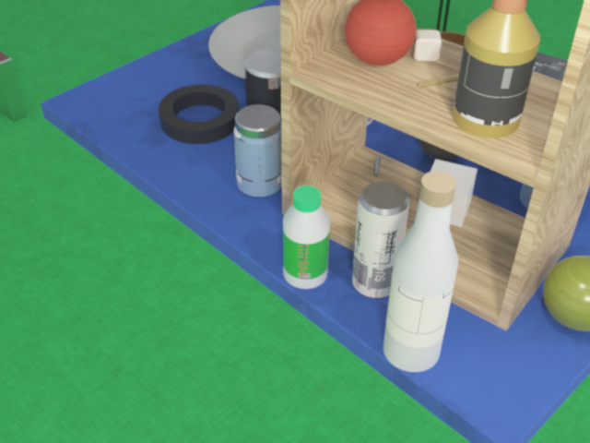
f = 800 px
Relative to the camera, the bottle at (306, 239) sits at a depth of 86.5 cm.
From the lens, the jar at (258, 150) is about 97.8 cm away.
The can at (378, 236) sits 83.8 cm from the camera.
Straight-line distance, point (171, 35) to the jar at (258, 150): 232.5 cm.
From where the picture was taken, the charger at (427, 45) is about 87.2 cm away.
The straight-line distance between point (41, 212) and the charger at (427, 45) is 177.2 cm.
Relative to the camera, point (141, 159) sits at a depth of 109.3 cm.
